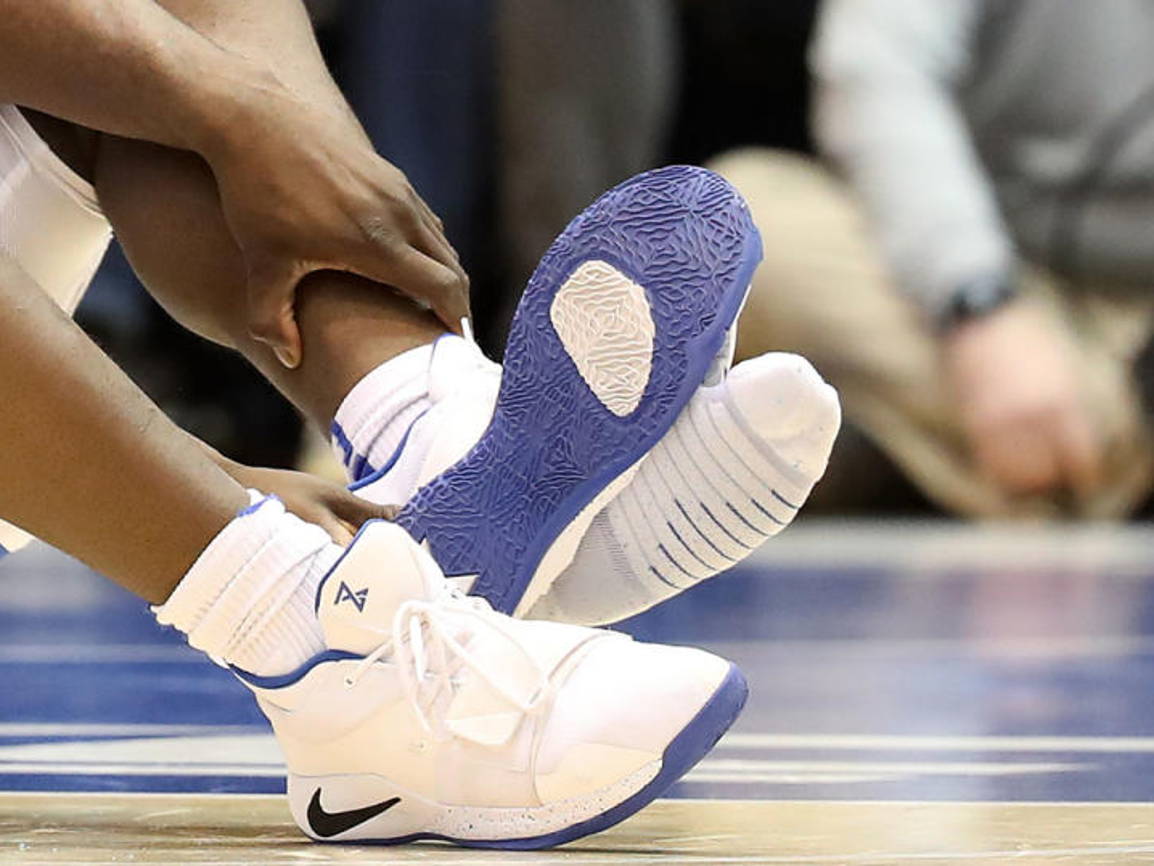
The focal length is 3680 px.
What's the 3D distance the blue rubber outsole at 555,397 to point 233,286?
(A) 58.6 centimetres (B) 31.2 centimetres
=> B
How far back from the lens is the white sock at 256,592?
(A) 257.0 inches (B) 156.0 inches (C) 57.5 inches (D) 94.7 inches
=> D
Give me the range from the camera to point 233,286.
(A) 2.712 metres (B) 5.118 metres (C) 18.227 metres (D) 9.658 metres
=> A
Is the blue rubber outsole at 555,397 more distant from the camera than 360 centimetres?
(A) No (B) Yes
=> A
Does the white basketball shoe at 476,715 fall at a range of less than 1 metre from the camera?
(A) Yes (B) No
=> B
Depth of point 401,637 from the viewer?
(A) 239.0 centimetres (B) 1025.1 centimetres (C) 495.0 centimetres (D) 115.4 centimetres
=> A
